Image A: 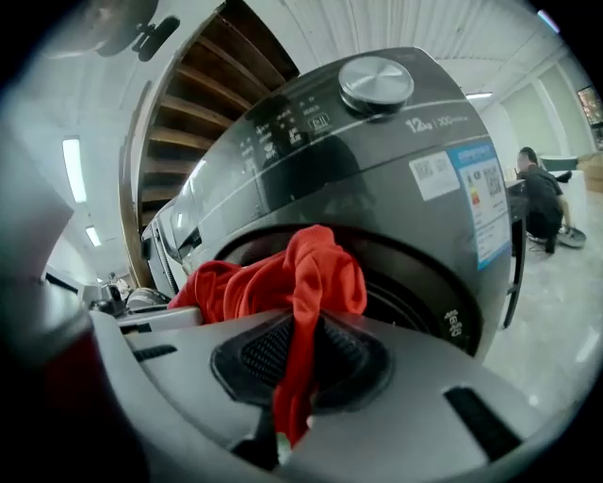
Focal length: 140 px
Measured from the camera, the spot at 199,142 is 101.0 cm away.
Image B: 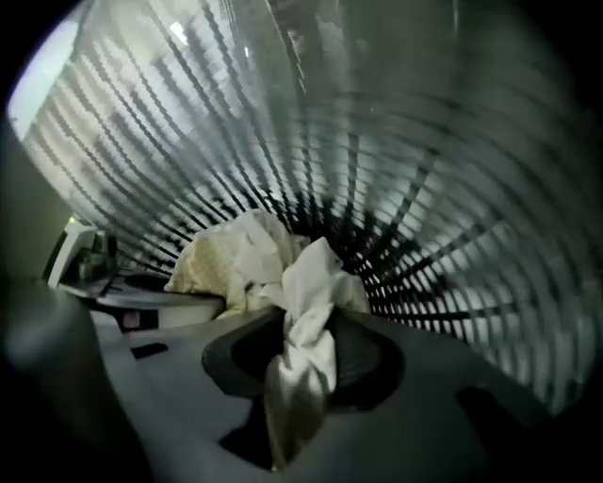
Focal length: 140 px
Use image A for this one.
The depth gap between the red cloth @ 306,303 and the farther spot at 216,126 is 93.0 cm.
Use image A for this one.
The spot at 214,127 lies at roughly 102.5 cm from the camera.
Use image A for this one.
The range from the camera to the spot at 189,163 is 110.3 cm.
